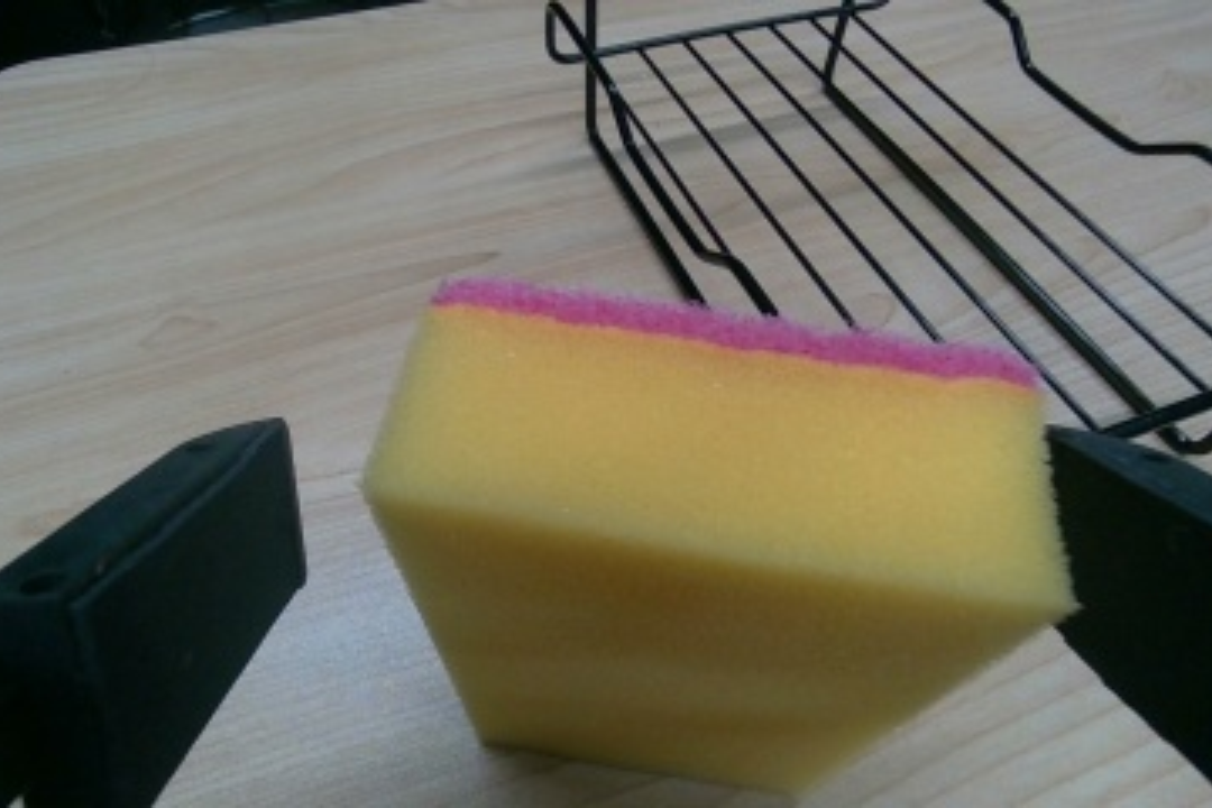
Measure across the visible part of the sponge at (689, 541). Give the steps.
Actual size ≈ 6.9 cm
Endpoints: (366, 494), (1072, 597)
Size in the image = √((1072 - 366)² + (597 - 494)²) = 713 px
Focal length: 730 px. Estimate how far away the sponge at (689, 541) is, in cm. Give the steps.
Distance = focal length · actual size / size in the image = 730 · 6.9 / 713 = 7.1 cm
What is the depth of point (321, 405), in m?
0.209
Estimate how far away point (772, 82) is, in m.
0.300
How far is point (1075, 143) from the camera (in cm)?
29.0
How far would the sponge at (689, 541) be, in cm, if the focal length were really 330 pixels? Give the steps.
Distance = focal length · actual size / size in the image = 330 · 6.9 / 713 = 3.2 cm
